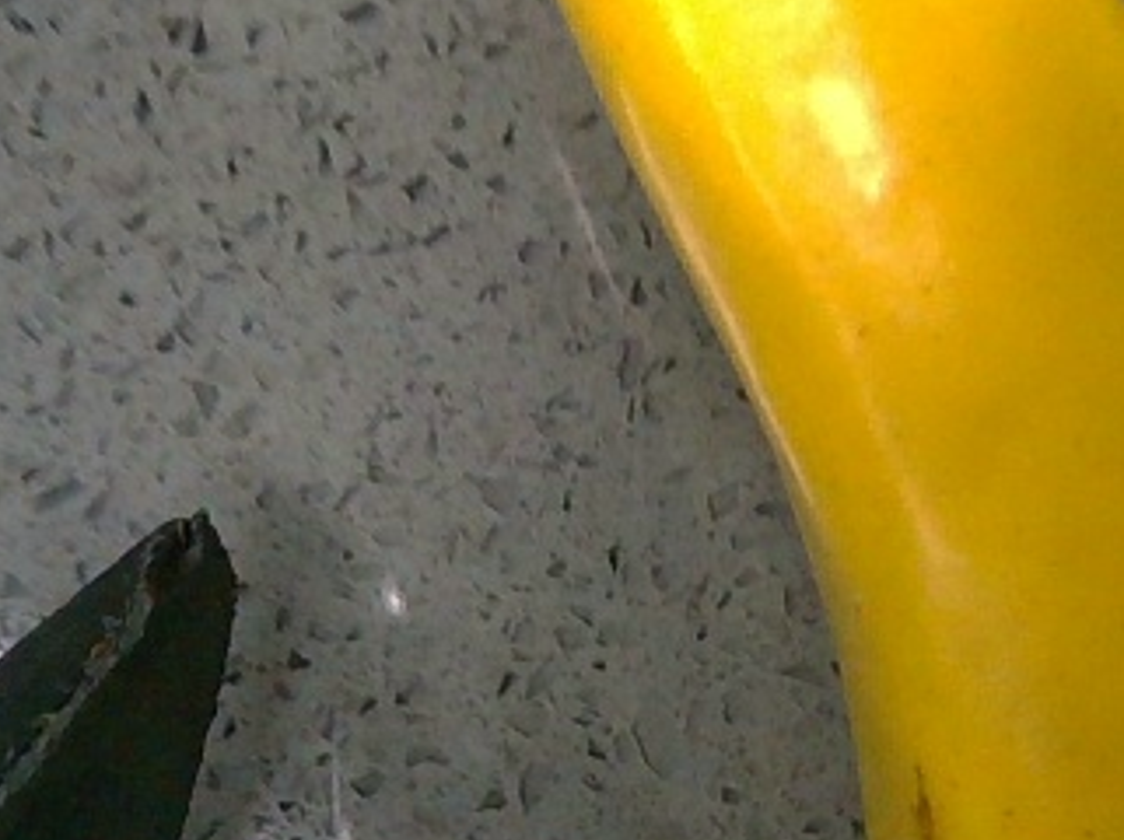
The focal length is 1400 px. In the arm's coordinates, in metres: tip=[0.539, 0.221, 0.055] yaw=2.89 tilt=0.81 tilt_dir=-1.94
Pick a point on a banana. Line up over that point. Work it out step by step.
Banana: pixel (919, 285)
Spot straight below the gripper: (700, 556)
Error right in the image ≈ 0.007 m
Error up in the image ≈ 0.015 m
Image right, in the arm's axes = (cos(yaw), sin(yaw)) = (cos(2.89), sin(2.89)) = (-0.969, 0.249)
Image up, in the arm's axes = (-sin(yaw), cos(yaw)) = (-0.249, -0.969)
Move = error right × image right + error up × image up = 0.007 × (-0.969, 0.249) + 0.015 × (-0.249, -0.969) = (-0.011, -0.013) m
Target = tip + move = (0.539, 0.221) + (-0.011, -0.013) = (0.528, 0.208) m
Length of the move = √((-0.011)² + (-0.013)²) = 0.017 m
Lined up before the move (within 0.02 m)? 0.017 < 0.02, so yes
